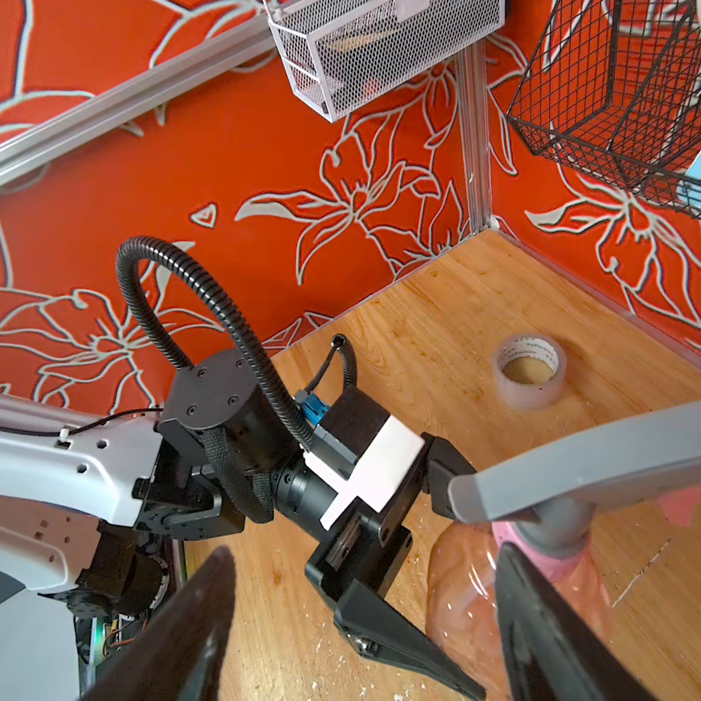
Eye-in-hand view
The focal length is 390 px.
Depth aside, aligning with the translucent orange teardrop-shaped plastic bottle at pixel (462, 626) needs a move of 4.1 cm right and 9.4 cm down.
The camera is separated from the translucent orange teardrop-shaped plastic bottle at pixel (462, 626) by 17.3 cm.
